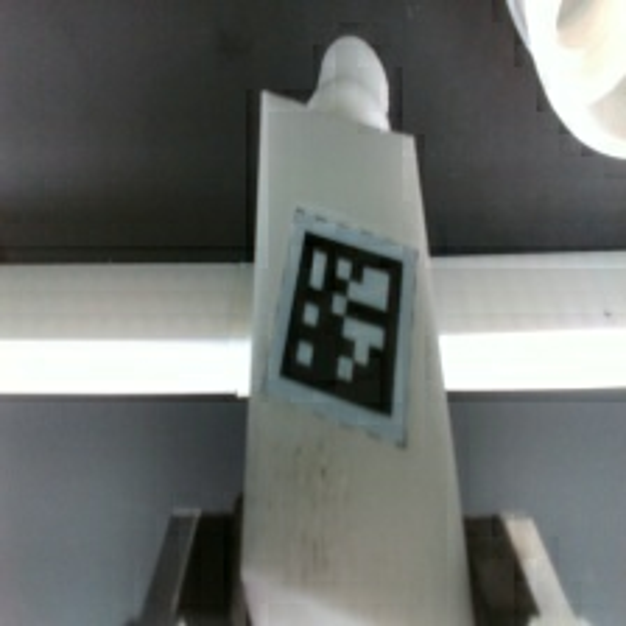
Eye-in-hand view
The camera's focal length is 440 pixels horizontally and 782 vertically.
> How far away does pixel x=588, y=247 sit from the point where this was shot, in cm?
Around 20.8 cm.
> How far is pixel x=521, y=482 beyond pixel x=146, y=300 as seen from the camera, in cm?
7.3 cm, approximately.
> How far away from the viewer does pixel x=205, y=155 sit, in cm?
Close to 19.3 cm.
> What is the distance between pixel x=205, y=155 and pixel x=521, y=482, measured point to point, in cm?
Roughly 22.2 cm in a straight line.
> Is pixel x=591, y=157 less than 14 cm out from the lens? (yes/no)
No
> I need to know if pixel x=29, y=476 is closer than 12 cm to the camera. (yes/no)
No
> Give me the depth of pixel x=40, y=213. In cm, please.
Looks like 20.8 cm.
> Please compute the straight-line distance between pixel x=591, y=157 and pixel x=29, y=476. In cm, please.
About 33.7 cm apart.
